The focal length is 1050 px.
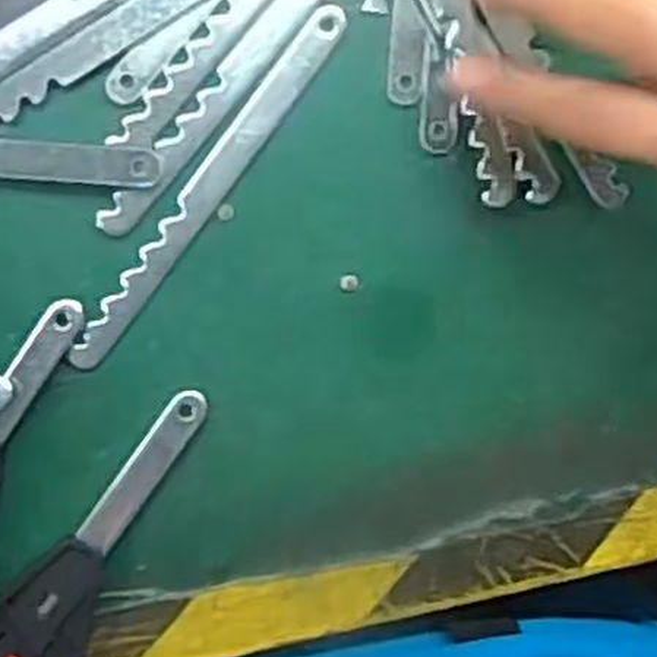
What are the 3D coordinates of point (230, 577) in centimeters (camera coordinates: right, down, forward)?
(-3.4, 8.7, 36.3)

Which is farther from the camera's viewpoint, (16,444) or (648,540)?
(648,540)

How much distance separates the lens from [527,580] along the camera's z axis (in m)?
0.38

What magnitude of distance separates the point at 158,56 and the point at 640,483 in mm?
227

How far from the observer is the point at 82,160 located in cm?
35.0

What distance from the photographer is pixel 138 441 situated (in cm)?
35.8

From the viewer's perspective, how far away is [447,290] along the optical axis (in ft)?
1.21

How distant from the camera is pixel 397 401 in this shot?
1.205 feet

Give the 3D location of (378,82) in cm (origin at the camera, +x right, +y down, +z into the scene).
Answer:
(1.7, -8.4, 36.6)

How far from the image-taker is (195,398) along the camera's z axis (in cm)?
35.8

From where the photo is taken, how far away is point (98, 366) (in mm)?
356

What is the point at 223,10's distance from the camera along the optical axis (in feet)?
1.18

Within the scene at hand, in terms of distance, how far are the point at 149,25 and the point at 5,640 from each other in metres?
0.21

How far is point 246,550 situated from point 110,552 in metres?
0.05

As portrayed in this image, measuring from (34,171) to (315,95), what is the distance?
0.10 metres

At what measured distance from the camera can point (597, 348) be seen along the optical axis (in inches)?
15.09

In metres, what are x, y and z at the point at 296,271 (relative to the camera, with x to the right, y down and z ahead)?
(-0.011, -0.019, 0.363)

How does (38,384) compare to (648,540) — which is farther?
(648,540)

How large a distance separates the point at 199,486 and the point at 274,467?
2.7 centimetres

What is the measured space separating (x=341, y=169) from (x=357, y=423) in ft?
0.29
